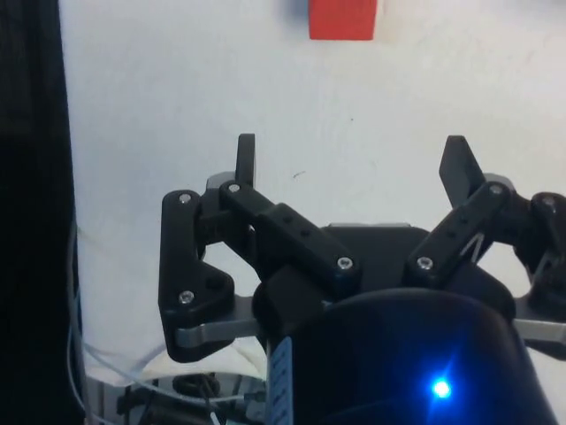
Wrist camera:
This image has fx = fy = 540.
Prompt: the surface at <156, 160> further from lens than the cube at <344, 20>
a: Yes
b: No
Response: a

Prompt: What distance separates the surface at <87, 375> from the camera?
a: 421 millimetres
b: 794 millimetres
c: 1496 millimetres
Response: b

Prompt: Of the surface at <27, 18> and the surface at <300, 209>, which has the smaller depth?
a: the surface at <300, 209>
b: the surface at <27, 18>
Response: b

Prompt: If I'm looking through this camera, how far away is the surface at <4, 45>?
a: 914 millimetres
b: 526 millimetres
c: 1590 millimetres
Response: b

